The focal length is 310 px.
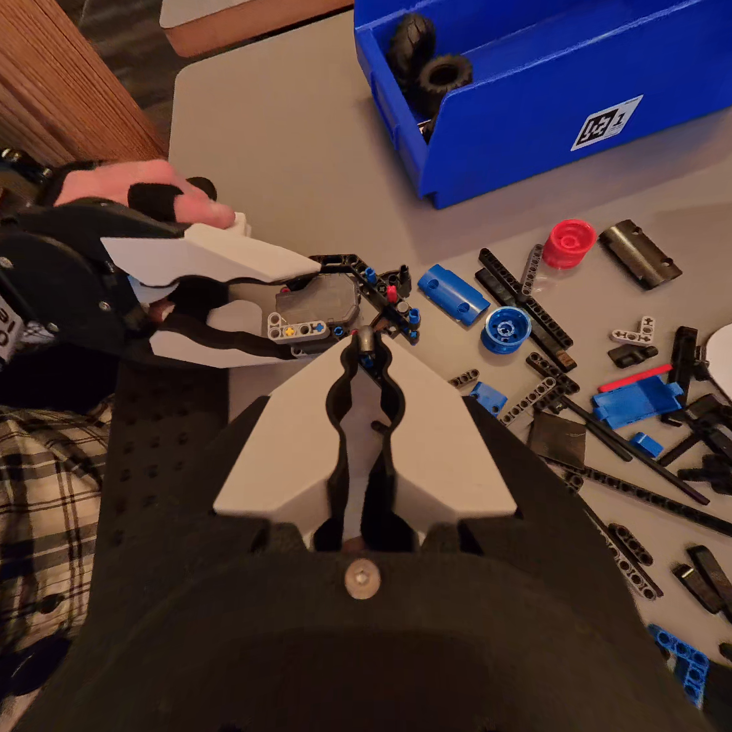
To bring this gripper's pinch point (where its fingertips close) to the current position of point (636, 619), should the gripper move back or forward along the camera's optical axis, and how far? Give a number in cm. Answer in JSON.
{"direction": "back", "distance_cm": 10.4}

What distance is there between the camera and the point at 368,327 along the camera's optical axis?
14.2 cm

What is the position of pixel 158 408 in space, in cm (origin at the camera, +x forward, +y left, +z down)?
(25.0, 16.9, 3.5)

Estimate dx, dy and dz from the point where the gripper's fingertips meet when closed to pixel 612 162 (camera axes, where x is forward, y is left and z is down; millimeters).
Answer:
(113, -212, -161)

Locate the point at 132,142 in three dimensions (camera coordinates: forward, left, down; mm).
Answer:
(491, 374, -357)

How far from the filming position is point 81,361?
409 mm

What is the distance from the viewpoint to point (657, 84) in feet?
0.715

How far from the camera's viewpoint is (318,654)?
42 millimetres

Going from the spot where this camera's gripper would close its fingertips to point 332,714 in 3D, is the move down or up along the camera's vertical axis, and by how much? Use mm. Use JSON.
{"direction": "down", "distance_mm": 57}

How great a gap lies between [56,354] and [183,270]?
0.387 m

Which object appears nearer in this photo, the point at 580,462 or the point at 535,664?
the point at 535,664

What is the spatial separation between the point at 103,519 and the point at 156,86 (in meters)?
2.470

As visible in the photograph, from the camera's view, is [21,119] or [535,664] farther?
[21,119]

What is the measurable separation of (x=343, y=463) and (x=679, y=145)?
15.30 inches

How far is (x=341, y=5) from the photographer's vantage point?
0.395 m

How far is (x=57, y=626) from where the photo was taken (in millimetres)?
240

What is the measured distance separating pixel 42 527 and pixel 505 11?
63.7 centimetres

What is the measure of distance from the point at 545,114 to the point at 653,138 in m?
0.134

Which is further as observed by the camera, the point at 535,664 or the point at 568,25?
the point at 568,25

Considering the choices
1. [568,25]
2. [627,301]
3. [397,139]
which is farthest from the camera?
[568,25]

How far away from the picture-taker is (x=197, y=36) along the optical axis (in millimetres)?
408

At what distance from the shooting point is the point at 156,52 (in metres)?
1.849

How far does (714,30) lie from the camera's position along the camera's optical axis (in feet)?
0.626

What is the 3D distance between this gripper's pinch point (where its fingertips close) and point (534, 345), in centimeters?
14.9

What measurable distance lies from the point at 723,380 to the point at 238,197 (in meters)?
0.438

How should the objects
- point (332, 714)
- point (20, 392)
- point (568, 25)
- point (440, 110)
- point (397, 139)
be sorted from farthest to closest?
1. point (20, 392)
2. point (568, 25)
3. point (397, 139)
4. point (440, 110)
5. point (332, 714)

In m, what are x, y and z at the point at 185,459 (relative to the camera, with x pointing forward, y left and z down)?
(0.233, 0.137, 0.071)
